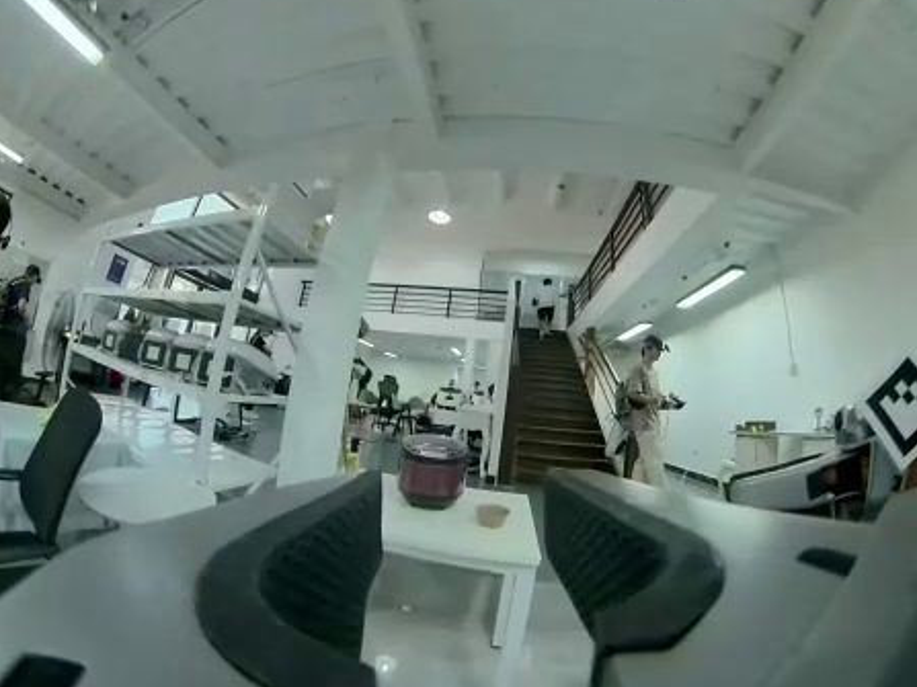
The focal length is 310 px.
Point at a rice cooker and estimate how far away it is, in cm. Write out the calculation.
Pixel: (433, 472)
Endpoints: (398, 467), (464, 475)
Apparent size = √((464 - 398)² + (475 - 467)²) = 66 px
Real size ≈ 22.1 cm
Distance from the camera = focal length · real size / apparent size = 310 · 22.1 / 66 = 103.8 cm
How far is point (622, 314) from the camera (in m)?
4.773
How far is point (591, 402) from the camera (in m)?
4.384
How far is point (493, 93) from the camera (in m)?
1.559
